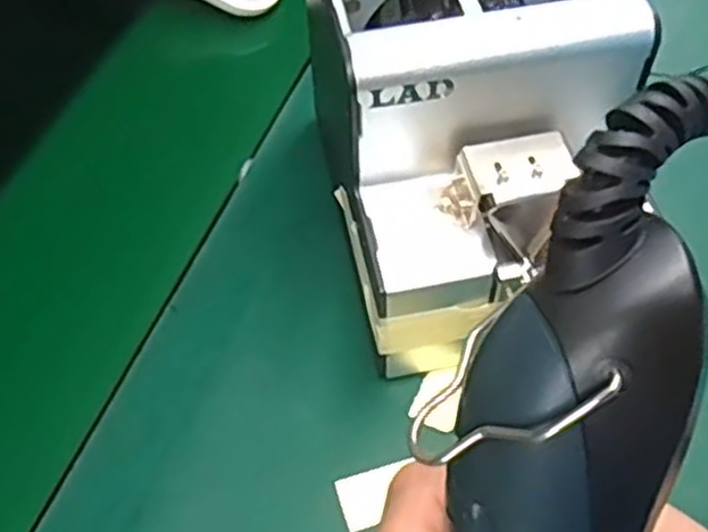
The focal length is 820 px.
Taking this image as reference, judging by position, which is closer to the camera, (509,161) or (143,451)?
(509,161)

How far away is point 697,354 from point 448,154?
0.218 m

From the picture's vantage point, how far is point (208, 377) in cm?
39.7

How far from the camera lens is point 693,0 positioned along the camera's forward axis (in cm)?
55.1

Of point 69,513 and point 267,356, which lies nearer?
point 69,513

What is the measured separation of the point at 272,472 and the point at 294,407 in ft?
0.106

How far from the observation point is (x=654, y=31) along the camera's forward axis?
1.054 feet

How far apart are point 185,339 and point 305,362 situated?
2.47 inches

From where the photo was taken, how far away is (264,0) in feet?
1.801

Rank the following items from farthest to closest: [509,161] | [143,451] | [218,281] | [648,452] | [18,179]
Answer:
[18,179]
[218,281]
[143,451]
[509,161]
[648,452]

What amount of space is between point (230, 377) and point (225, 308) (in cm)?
3.8

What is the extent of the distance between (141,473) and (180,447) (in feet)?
0.066

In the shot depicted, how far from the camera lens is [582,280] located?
0.444 feet

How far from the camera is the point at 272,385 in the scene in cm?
39.1

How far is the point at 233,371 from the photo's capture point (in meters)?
0.398

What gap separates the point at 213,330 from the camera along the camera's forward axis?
1.348 feet

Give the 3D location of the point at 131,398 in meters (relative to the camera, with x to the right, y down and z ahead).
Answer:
(-0.107, 0.063, 0.392)

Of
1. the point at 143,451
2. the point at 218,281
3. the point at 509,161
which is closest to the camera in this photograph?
the point at 509,161

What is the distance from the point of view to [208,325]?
1.354 ft

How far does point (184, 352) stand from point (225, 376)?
25mm

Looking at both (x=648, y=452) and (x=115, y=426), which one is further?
(x=115, y=426)

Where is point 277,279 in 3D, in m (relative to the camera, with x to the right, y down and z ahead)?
(-0.039, 0.007, 0.419)

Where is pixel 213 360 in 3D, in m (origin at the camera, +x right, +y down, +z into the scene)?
(-0.069, 0.047, 0.402)
